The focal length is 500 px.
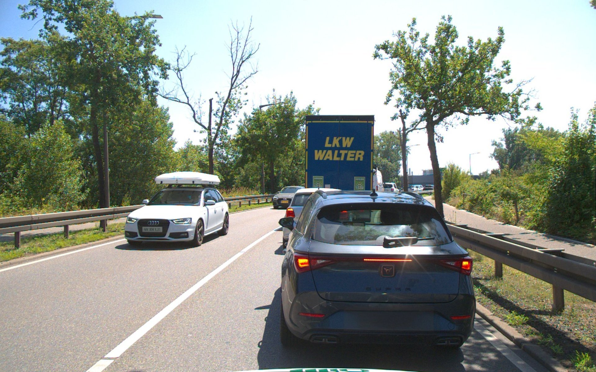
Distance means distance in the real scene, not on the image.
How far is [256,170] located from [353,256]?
167ft

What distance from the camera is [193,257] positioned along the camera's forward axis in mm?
10497

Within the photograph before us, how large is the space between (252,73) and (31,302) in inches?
888

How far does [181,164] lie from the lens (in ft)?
119

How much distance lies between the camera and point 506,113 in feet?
45.2

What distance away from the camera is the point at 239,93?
28.8 metres

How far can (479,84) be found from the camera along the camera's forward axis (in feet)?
53.1

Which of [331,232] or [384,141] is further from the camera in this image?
[384,141]

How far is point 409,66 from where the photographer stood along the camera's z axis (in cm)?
1438

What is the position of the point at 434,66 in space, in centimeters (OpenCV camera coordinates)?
(372, -314, 1420)

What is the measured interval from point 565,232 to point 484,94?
4.14 meters

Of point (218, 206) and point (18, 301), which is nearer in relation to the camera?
point (18, 301)

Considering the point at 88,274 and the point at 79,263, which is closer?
the point at 88,274

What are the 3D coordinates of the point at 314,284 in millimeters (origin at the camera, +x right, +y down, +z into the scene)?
(89, 742, 3854)

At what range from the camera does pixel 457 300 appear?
3797 millimetres

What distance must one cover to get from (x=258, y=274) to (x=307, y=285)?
15.6 ft

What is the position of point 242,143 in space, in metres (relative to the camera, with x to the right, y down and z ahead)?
(-4.71, -2.92, 39.35)

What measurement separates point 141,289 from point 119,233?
303 inches

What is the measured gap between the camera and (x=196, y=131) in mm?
27328

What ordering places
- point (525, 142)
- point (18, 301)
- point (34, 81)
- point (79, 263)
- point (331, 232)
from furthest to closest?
point (34, 81)
point (525, 142)
point (79, 263)
point (18, 301)
point (331, 232)

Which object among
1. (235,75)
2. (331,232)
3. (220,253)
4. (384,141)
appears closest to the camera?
(331,232)

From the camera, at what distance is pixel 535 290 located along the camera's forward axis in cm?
682

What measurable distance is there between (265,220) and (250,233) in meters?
5.34
